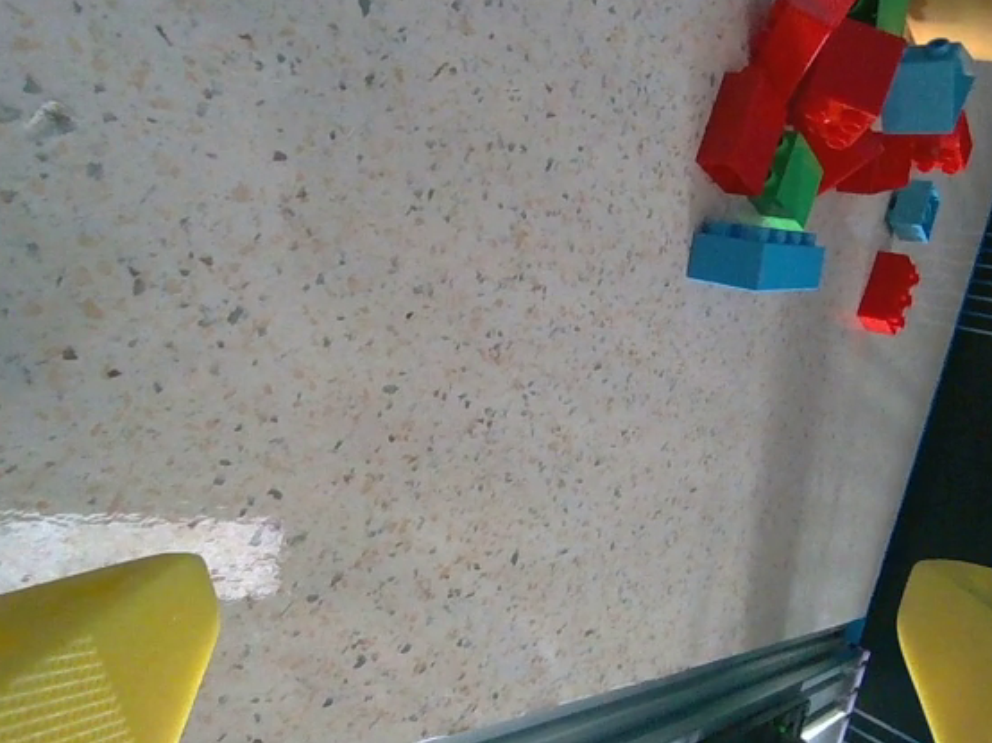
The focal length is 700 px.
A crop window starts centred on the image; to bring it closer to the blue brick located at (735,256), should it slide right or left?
Right.
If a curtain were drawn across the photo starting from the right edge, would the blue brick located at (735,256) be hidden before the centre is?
Yes.
